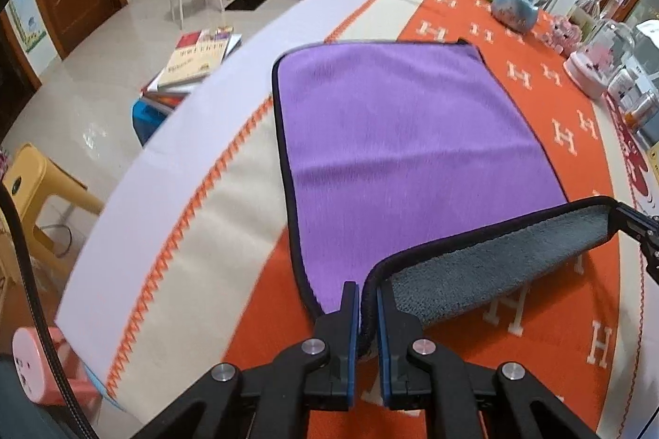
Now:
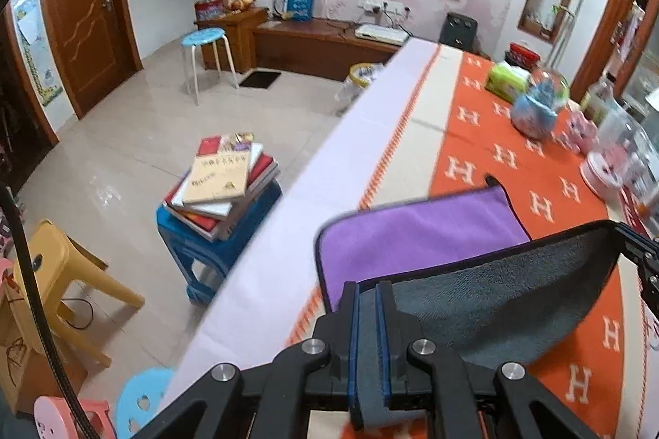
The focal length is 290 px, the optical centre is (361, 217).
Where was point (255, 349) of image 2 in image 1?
[195, 153]
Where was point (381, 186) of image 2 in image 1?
[348, 31]
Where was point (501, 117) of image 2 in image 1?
[481, 8]
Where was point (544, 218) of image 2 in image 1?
[521, 84]
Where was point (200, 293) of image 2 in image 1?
hidden
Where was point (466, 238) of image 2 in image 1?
[434, 73]
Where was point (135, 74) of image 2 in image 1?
[119, 10]
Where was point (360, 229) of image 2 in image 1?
[322, 53]
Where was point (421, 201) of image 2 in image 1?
[388, 42]
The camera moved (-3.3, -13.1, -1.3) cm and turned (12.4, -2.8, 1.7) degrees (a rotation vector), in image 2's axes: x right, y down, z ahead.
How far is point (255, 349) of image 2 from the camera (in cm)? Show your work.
Match in image 1: (195, 153)
Lens distortion: too large to triangulate
Depth by eye ≈ 24.7 cm
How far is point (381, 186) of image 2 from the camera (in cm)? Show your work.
Match in image 1: (348, 31)
Lens distortion: too large to triangulate
Depth by eye ≈ 38.6 cm
